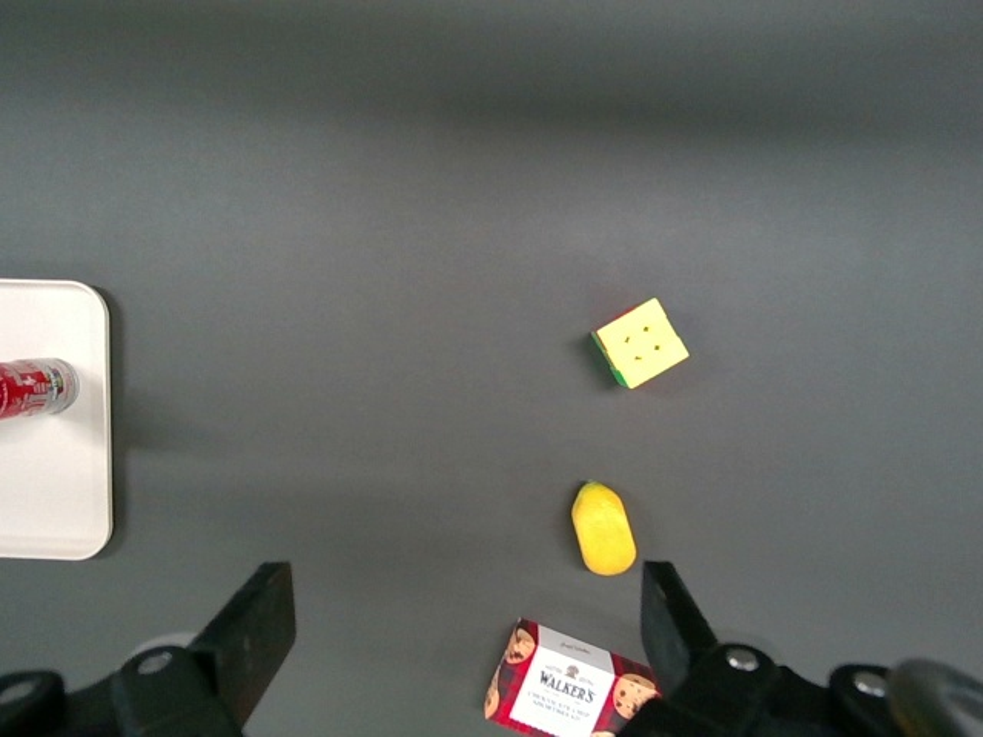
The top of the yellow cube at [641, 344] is 5.4 cm above the work surface.
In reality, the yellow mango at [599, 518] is 4.7 cm wide.
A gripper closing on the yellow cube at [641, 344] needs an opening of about 5.8 cm.
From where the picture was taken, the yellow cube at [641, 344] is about 49.3 cm away.
